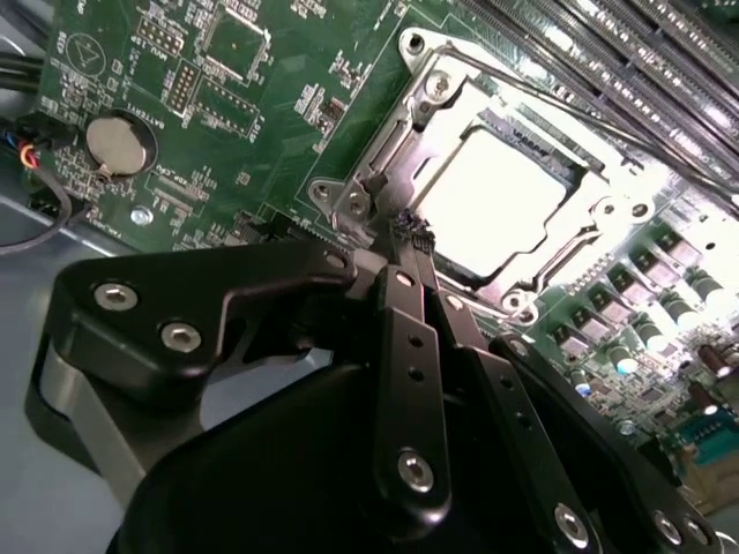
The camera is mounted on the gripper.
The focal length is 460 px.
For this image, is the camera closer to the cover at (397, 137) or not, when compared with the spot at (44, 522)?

yes

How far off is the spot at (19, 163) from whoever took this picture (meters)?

approximately 0.174 m

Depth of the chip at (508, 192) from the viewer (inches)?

approximately 5.8 in

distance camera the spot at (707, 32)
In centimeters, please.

approximately 12.5 cm

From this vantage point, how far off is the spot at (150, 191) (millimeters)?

approximately 166 mm

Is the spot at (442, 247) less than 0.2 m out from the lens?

yes

